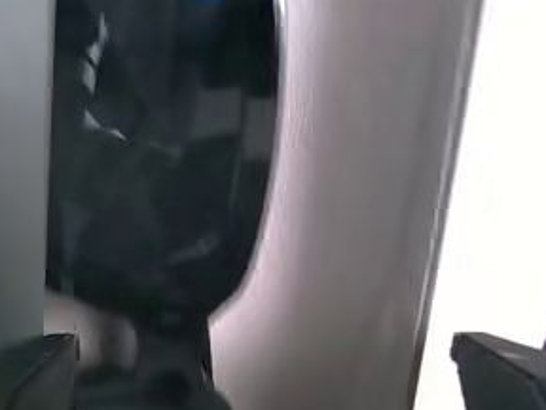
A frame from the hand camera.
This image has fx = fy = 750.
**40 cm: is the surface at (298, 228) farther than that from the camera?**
No

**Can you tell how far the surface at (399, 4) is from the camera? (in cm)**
That's 14.2 cm.

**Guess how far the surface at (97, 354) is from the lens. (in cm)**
The surface at (97, 354) sits about 12.9 cm away.

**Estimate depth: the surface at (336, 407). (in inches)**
That's 5.9 in.

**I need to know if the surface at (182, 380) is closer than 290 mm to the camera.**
Yes

